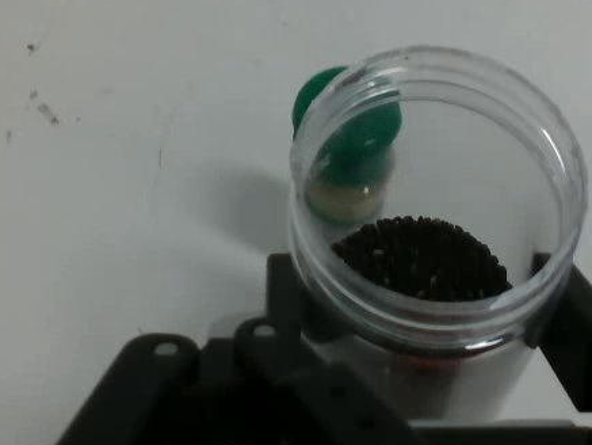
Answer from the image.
By my estimate, the spot at (138,190) is 38 cm from the camera.
Relative to the camera, the spot at (309,49) sits at a depth of 42 cm.
When the spot at (138,224) and the spot at (243,8) are compared by camera distance, the farther is the spot at (243,8).
